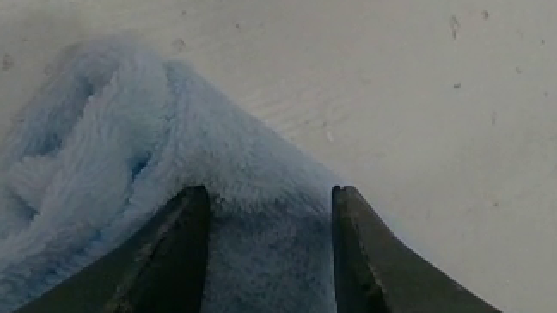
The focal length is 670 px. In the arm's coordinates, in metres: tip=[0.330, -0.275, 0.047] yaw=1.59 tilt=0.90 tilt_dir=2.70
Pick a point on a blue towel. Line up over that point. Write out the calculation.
Blue towel: pixel (129, 128)
Going straight down, the gripper lands at: (264, 194)
Error right in the picture ≈ -0.029 m
Error up in the picture ≈ 0.016 m
Picture right, in the arm's axes = (cos(yaw), sin(yaw)) = (cos(1.59), sin(1.59)) = (-0.019, 1.000)
Picture up, in the arm's axes = (-sin(yaw), cos(yaw)) = (-1.000, -0.019)
Move = error right × picture right + error up × picture up = -0.029 × (-0.019, 1.000) + 0.016 × (-1.000, -0.019) = (-0.015, -0.029) m
New position = tip + move = (0.330, -0.275) + (-0.015, -0.029) = (0.315, -0.304) m
Length of the move = √((-0.015)² + (-0.029)²) = 0.033 m
Lined up before moving (within 0.02 m)? 0.033 ≥ 0.02, so no
